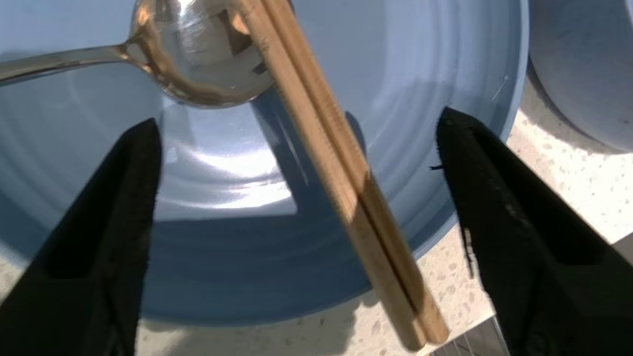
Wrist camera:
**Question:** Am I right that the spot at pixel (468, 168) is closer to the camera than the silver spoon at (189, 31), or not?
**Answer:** yes

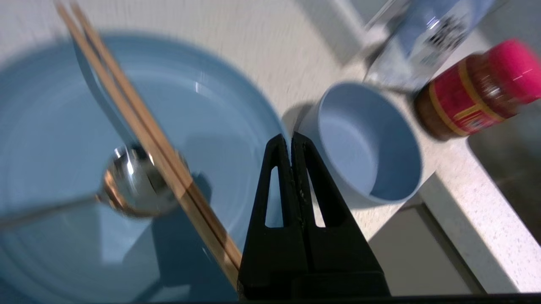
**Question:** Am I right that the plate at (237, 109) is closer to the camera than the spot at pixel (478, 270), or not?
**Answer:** yes

